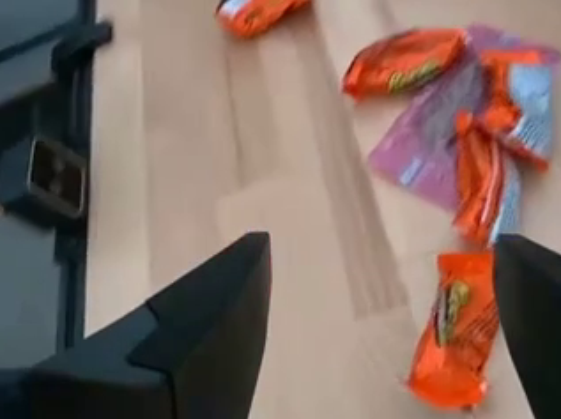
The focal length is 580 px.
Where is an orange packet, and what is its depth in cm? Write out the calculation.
Pixel: (457, 342)
Endpoints: (443, 408), (472, 253)
Size in pixels = √((472 - 443)² + (408 - 253)²) = 158 px
Physical size ≈ 7.0 cm
Distance from the camera = focal length × physical size / size in pixels = 580 × 7.0 / 158 = 25.7 cm
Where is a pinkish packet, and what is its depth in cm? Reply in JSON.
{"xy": [413, 154], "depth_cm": 31.5}
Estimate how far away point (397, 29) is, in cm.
37.1
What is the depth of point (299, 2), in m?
0.40
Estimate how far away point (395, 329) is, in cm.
27.3
